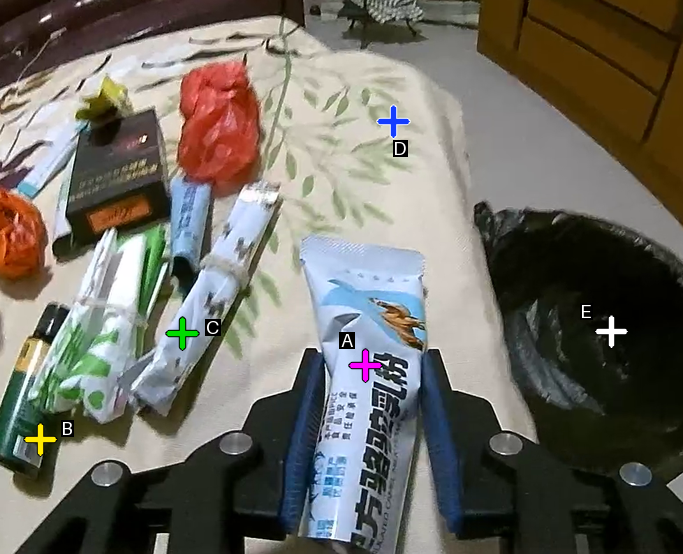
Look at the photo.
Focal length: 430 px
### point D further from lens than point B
Yes.

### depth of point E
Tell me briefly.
Around 36.4 cm.

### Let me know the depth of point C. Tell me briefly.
The depth is 13.8 cm.

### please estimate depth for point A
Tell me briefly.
Maybe 11.1 cm.

